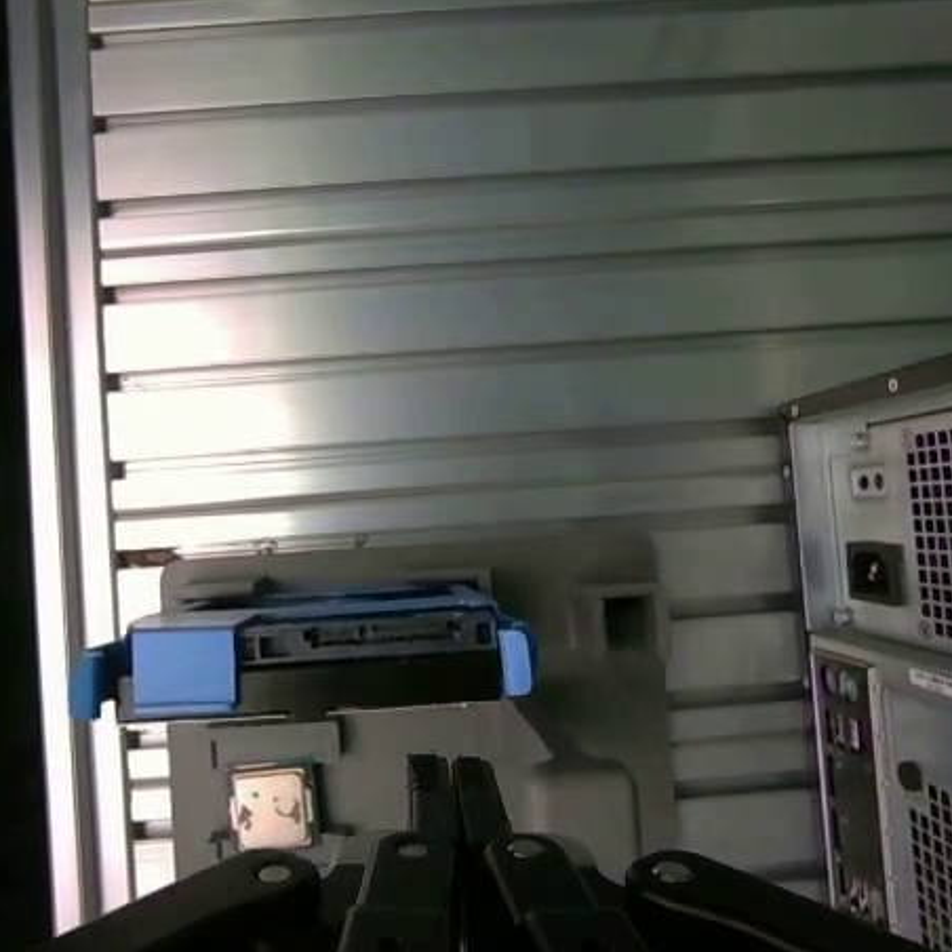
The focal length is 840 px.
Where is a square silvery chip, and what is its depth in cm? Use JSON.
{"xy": [274, 809], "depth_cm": 34.7}
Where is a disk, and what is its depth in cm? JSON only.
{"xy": [357, 666], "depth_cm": 21.5}
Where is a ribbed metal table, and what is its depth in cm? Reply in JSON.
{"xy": [565, 276], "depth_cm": 38.0}
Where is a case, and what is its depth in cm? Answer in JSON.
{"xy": [944, 595], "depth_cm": 29.2}
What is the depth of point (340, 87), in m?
0.383
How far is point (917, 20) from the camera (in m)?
0.387
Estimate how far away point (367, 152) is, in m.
0.382
